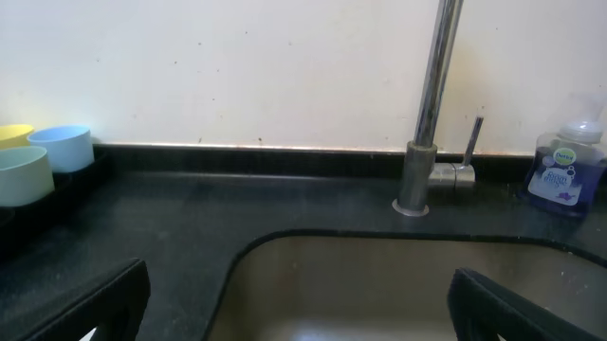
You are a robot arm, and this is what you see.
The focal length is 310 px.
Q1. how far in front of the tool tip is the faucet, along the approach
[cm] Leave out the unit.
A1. 27.1

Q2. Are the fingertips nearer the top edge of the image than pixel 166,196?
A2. no

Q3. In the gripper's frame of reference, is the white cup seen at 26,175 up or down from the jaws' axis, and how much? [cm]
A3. down by 9.9

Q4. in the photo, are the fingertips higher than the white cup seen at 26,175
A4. no

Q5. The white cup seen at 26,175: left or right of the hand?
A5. left

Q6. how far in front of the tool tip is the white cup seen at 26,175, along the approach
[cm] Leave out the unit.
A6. 23.6

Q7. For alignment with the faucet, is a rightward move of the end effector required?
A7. yes

